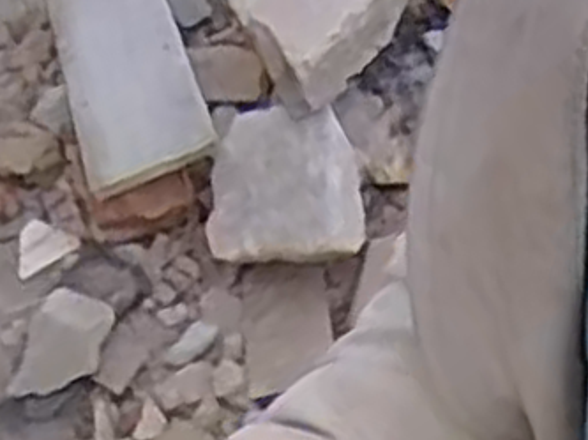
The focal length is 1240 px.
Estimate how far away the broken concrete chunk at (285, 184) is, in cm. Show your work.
Edges: (205, 224), (365, 224)
Real span ≈ 20.6 cm
Span in the image = 365 − 205 = 160 px
Distance from the camera = focal length × real span / span in the image = 1240 × 20.6 / 160 = 159.7 cm
